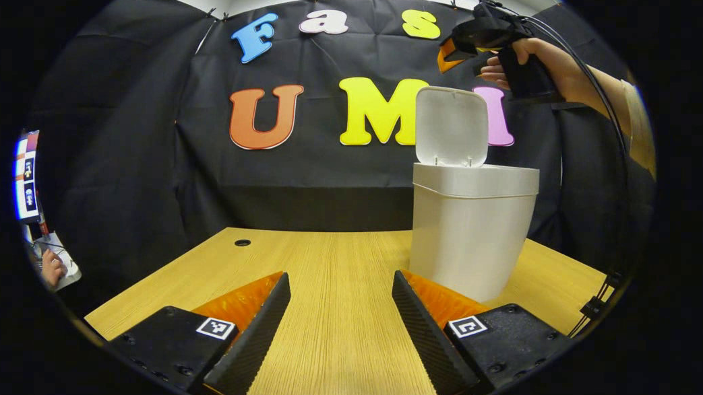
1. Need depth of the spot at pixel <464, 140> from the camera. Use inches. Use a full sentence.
From the viewpoint of this photo, the spot at pixel <464, 140> is 16.1 inches away.
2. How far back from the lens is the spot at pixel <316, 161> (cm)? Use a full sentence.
In this image, the depth of the spot at pixel <316, 161> is roughly 71.1 centimetres.
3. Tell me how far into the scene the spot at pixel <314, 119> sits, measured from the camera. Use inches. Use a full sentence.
The distance between the lens and the spot at pixel <314, 119> is 27.8 inches.
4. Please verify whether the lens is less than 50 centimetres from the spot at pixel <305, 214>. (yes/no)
No
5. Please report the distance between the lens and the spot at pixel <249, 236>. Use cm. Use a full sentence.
In camera coordinates, the spot at pixel <249, 236> has a depth of 63.5 centimetres.
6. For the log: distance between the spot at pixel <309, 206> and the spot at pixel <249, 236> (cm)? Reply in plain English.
Straight-line distance, the spot at pixel <309, 206> to the spot at pixel <249, 236>: 23.6 centimetres.
